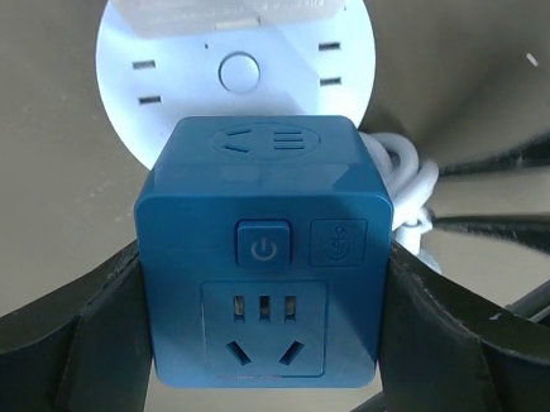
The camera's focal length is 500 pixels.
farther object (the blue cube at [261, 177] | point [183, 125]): point [183, 125]
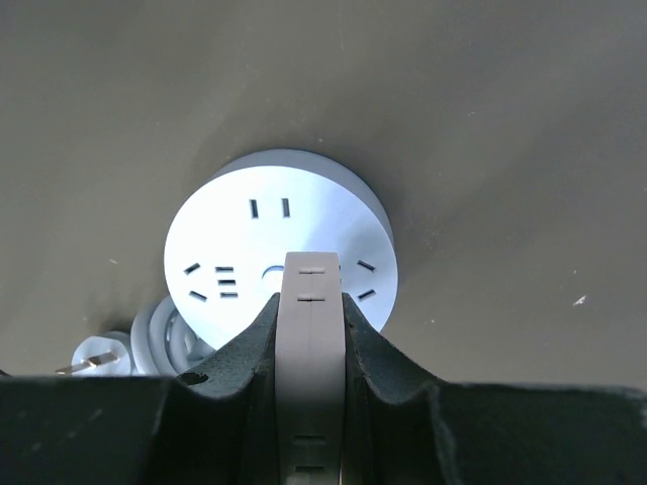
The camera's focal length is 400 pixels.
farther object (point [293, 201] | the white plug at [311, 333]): point [293, 201]
